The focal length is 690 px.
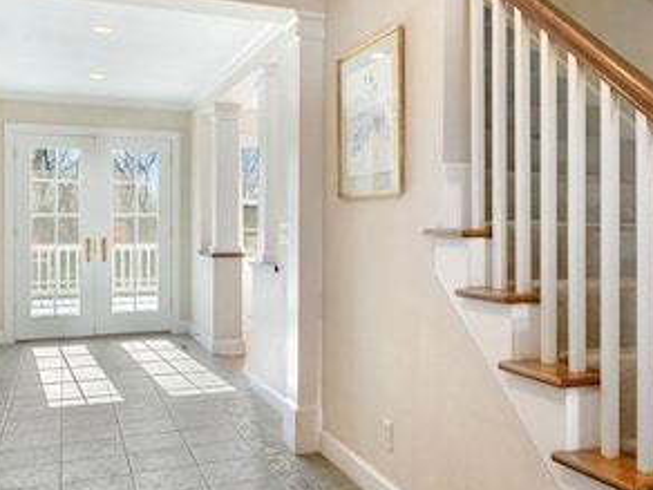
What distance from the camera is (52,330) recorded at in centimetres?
702

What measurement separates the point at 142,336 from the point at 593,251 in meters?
5.71

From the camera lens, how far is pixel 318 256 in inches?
135

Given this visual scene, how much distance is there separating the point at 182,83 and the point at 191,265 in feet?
6.60

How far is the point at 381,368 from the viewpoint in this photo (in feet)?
9.38

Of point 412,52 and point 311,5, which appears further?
point 311,5

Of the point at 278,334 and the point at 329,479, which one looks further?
the point at 278,334

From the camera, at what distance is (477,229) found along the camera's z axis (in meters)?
2.19

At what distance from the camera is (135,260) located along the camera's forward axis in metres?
7.28

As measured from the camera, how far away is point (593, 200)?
8.30ft

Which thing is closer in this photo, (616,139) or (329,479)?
(616,139)

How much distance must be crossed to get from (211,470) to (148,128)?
15.2 feet

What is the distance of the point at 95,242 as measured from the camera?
23.4ft

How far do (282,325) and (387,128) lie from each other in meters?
1.91

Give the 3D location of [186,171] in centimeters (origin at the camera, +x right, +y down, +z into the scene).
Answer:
(-144, -79, 733)

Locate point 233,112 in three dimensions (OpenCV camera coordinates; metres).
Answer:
(-0.83, -1.21, 6.30)

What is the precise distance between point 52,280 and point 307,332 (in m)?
4.42

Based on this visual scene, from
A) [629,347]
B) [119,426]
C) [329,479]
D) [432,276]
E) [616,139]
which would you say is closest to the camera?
[616,139]

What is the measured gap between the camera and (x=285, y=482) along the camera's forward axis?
3.18 meters

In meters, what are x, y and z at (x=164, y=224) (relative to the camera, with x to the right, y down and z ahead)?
(-1.67, -0.23, 7.34)

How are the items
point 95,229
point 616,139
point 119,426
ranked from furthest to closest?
point 95,229 > point 119,426 > point 616,139

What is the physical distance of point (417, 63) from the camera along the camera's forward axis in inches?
97.0

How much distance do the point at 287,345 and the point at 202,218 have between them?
10.9ft
